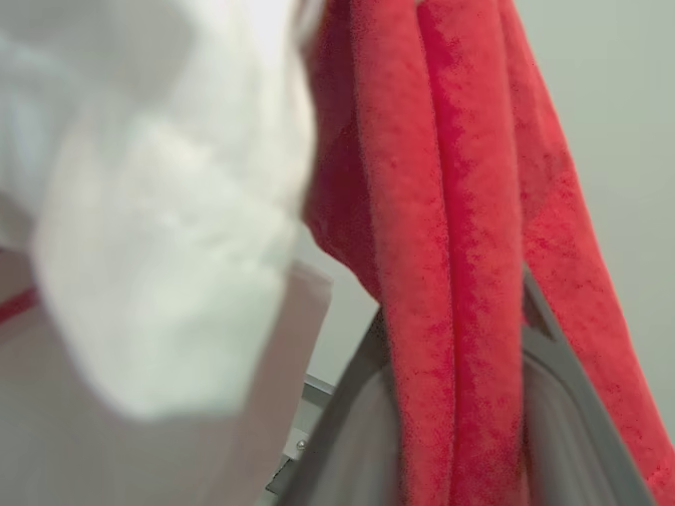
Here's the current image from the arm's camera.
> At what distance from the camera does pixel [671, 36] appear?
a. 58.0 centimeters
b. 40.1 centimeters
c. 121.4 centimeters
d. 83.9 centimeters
b
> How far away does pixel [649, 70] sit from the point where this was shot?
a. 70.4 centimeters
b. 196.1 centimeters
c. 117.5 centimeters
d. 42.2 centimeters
d
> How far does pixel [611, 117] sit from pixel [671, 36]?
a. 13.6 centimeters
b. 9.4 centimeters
b
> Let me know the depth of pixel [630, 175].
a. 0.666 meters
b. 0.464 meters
b
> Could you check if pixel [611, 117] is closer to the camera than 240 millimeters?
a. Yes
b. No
b
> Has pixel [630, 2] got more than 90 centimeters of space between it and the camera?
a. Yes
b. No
b
